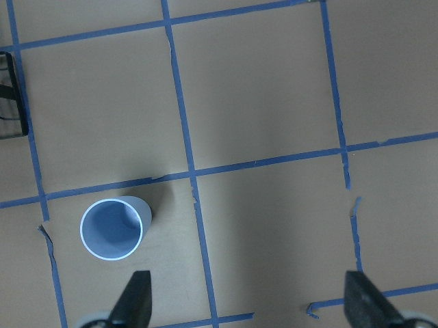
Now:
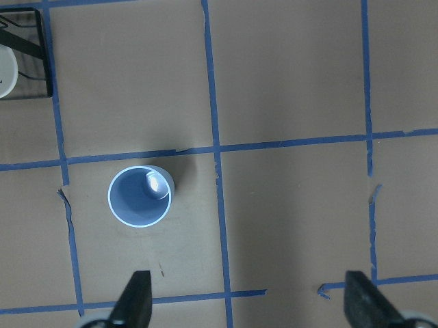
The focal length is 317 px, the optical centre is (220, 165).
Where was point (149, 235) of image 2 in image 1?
[131, 265]
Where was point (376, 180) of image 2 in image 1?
[354, 193]
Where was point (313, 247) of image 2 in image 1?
[298, 265]
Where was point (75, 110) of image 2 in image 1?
[51, 146]
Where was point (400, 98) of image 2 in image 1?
[371, 109]
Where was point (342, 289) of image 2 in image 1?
[331, 306]
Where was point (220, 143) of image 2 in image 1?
[195, 168]
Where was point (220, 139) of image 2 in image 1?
[195, 163]
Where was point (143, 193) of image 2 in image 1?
[122, 224]
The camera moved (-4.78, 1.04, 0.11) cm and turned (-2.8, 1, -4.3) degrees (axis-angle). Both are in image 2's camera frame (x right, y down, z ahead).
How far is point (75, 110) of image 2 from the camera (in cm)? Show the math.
In image 1: (51, 146)
Lens distortion: small
Corrected for the turn = (51, 146) rotated by (2.8, -1, 4.3) degrees = (45, 117)
Shift in x = 45 − 75 = -30 px
Pixels from centre = 45 − 220 = -175 px
Depth = (focal length × move right − pixels from centre × move ahead) / shift = (317 × (-4.78) − (-175) × 0.11) / (-30) = (-1515.26 − (-19.25)) / (-30) = -1496.01 / (-30) = 49.9 cm
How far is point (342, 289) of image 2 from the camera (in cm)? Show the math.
In image 1: (331, 306)
Lens distortion: small
Corrected for the turn = (331, 306) rotated by (2.8, -1, 4.3) degrees = (313, 295)
Shift in x = 313 − 342 = -29 px
Pixels from centre = 313 − 220 = 93 px
Depth = (focal length × move right − pixels from centre × move ahead) / shift = (317 × (-4.78) − 93 × 0.11) / (-29) = (-1515.26 − 10.23) / (-29) = -1525.49 / (-29) = 52.6 cm
